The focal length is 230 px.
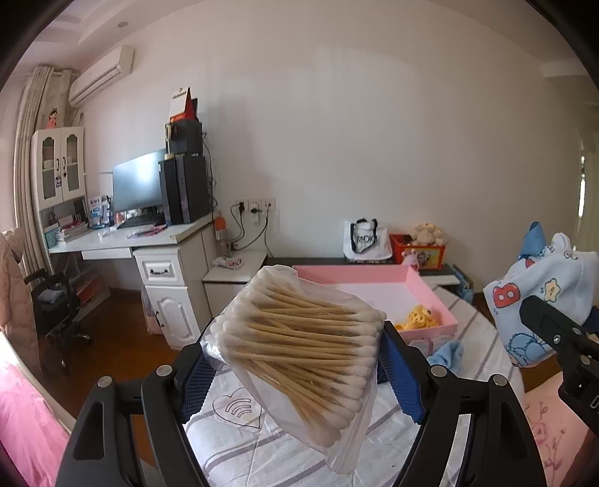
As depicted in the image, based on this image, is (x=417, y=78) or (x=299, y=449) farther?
(x=417, y=78)

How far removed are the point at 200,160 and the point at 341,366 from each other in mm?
1406

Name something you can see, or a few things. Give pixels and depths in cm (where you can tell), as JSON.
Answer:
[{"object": "cotton-swab bag", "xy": [300, 348], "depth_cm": 9.8}, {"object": "pink tray", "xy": [422, 290]}, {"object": "bench", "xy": [483, 337]}]

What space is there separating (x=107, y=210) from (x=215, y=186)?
1.070m

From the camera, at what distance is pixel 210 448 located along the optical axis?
249 mm

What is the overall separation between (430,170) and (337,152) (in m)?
0.627

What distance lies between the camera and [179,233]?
41.85 inches

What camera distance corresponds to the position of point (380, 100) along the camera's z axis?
3.681 ft

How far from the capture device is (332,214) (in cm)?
146.4

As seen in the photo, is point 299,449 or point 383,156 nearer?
point 299,449

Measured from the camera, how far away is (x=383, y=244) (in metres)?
1.358

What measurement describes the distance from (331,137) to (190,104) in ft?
2.846

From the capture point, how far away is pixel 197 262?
122.9cm

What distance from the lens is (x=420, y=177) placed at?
4.260 feet

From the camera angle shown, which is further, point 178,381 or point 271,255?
point 271,255

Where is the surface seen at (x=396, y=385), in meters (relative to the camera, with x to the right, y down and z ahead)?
(0.042, 0.052, 0.085)

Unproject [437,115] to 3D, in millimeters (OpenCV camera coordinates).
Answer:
(904, -955, 1106)

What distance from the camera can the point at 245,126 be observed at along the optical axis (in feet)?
4.120
